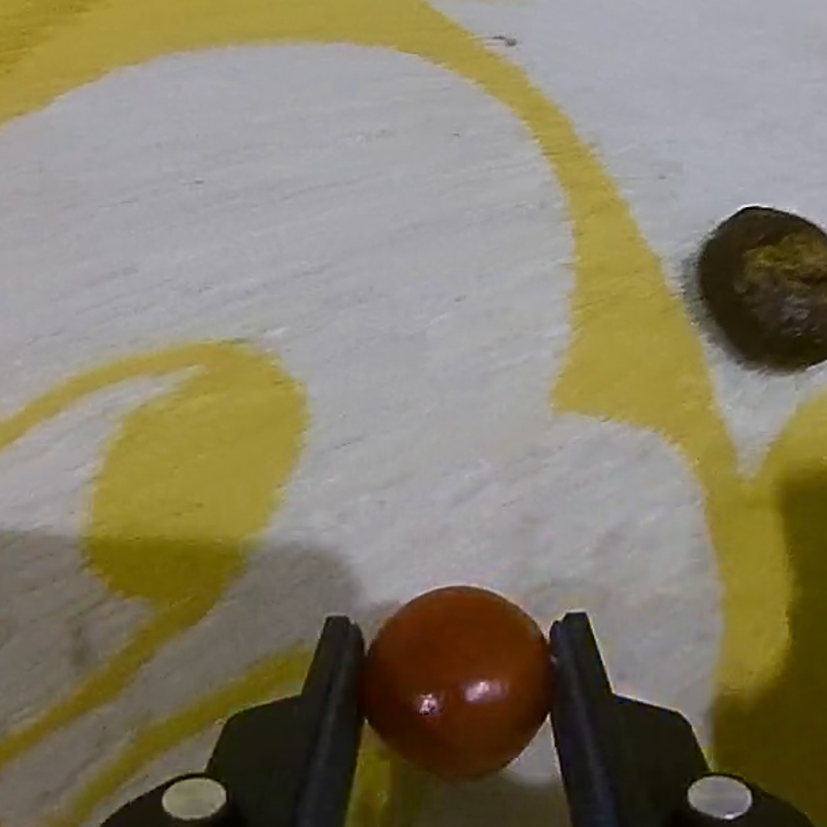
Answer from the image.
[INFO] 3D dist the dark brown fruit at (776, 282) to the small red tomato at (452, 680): 12.0 cm
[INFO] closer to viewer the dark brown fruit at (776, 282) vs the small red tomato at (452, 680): the small red tomato
